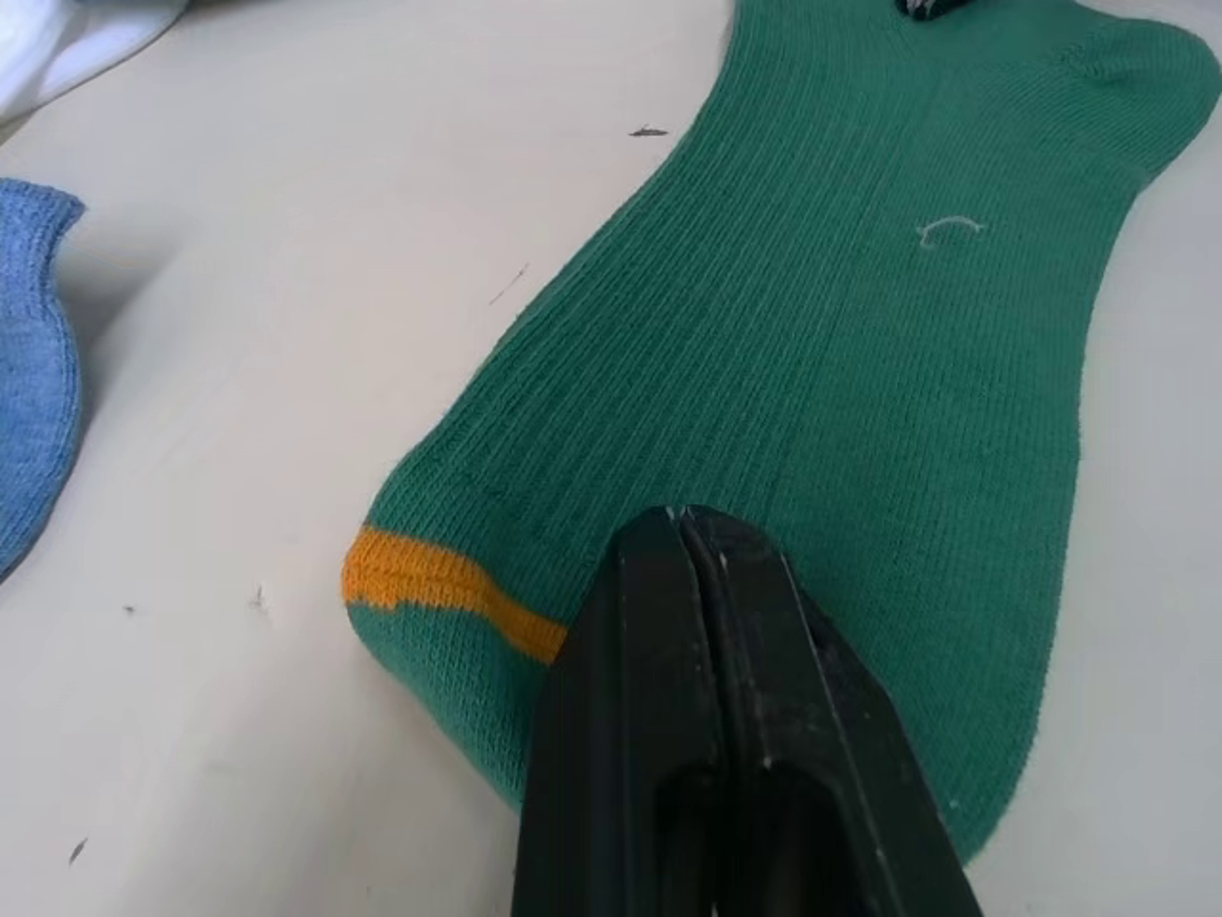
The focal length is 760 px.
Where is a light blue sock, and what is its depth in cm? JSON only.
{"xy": [41, 377], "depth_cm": 10.8}
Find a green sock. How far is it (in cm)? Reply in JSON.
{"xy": [816, 339], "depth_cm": 11.6}
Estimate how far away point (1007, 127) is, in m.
0.15
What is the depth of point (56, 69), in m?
0.16
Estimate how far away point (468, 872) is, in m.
0.08
